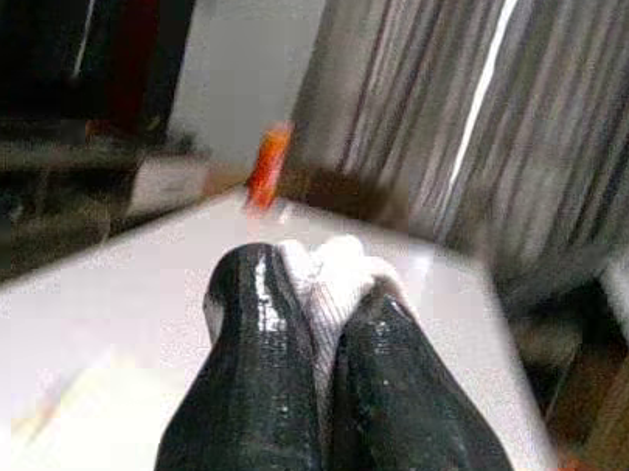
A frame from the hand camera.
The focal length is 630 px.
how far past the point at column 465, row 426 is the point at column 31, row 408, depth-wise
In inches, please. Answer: about 18.4 in
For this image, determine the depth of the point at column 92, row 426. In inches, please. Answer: about 19.9 in
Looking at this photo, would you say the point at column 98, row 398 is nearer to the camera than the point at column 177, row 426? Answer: no
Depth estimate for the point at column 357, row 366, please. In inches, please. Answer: about 2.9 in
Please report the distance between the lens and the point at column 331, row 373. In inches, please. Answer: about 3.1 in
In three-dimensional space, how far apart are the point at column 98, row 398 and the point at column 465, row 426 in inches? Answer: about 21.0 in
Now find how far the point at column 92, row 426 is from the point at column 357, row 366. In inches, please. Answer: about 19.4 in
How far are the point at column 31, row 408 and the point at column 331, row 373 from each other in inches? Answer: about 21.1 in
